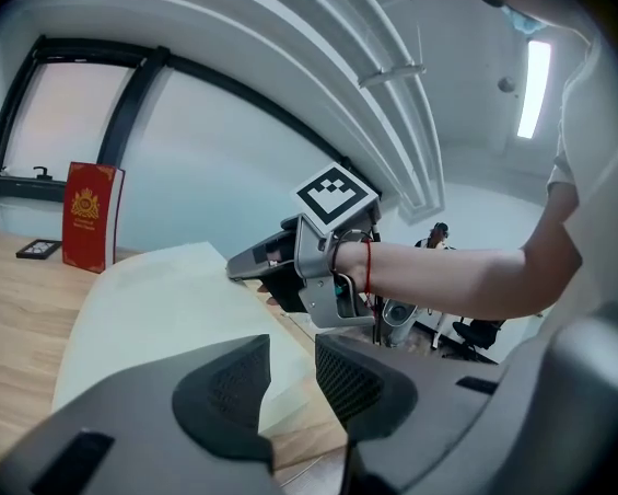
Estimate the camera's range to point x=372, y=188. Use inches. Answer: Roughly 77.8 in
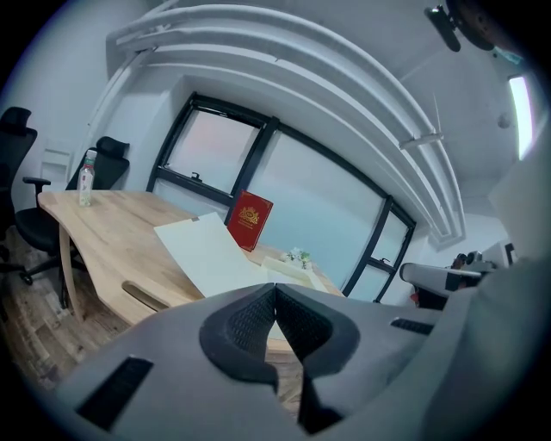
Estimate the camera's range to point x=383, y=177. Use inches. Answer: Roughly 44.6 in
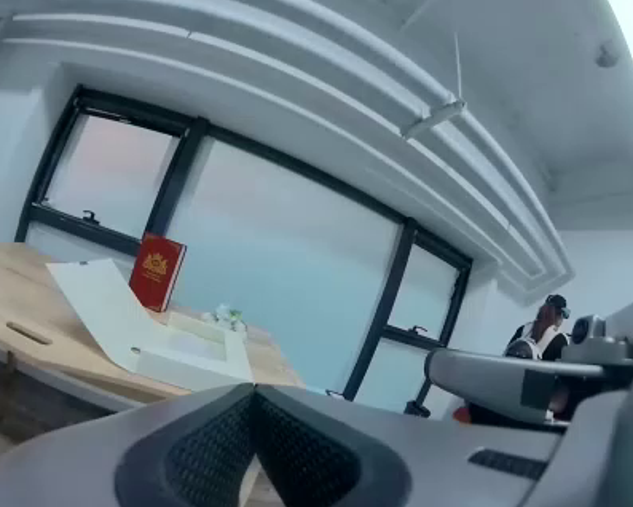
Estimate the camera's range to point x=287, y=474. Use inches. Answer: Roughly 3.0 in
